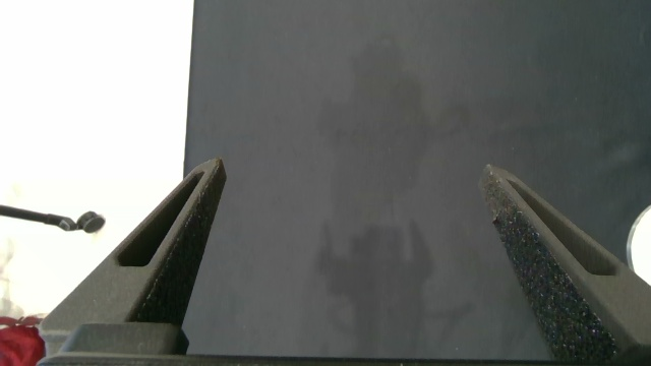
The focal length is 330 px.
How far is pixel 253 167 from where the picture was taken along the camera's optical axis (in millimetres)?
443

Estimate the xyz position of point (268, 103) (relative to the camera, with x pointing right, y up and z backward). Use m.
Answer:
(-0.078, 0.108, -0.448)

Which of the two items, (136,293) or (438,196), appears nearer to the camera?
(136,293)

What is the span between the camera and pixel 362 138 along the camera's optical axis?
42.3cm

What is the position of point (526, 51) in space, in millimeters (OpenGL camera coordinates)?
(246, 161, -401)

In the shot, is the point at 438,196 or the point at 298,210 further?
the point at 298,210

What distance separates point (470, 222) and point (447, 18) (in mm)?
260

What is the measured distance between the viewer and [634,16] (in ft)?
1.262

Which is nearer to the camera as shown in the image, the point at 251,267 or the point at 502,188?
the point at 502,188

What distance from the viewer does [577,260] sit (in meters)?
0.087

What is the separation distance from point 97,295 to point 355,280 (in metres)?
0.364

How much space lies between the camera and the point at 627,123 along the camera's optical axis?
0.374m

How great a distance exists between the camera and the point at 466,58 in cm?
41.1

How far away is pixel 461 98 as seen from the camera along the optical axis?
40.7 cm

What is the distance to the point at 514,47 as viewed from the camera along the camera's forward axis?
1.324 ft

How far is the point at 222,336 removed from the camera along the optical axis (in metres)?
0.429

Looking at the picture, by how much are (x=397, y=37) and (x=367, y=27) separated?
0.041m

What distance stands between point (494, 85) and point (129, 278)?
0.438m

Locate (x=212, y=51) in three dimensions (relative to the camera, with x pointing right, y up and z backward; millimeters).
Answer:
(-162, 188, -470)

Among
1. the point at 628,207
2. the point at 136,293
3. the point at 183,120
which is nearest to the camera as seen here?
the point at 136,293

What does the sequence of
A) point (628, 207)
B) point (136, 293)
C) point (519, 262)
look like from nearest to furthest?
point (136, 293)
point (519, 262)
point (628, 207)

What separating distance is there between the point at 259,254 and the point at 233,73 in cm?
25.2

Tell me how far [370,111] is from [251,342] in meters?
0.334
